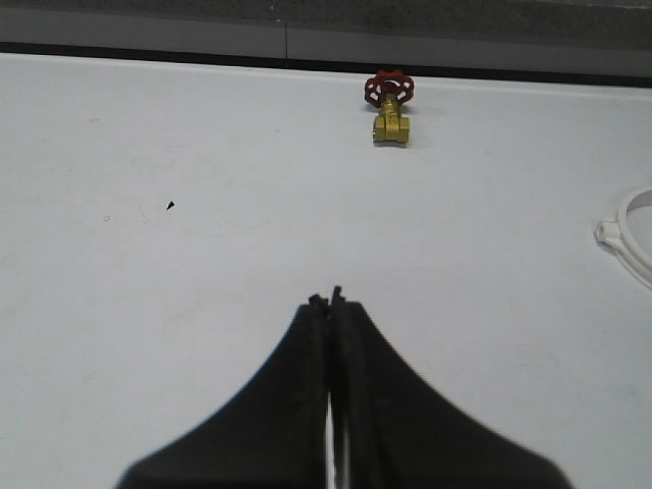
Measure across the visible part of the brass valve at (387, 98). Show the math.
True size ≈ 7.0 cm
Opposite edges: (385, 139), (390, 71)
Size in the image = √((390 − 385)² + (139 − 71)²) = 68 px
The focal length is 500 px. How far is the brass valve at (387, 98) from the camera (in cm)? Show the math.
Depth = focal length × true size / size in the image = 500 × 7.0 / 68 = 51.5 cm
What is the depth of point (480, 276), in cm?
39.4
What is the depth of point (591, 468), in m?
0.300
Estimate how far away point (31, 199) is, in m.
0.424
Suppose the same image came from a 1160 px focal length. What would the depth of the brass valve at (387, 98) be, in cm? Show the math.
Depth = focal length × true size / size in the image = 1160 × 7.0 / 68 = 119.4 cm
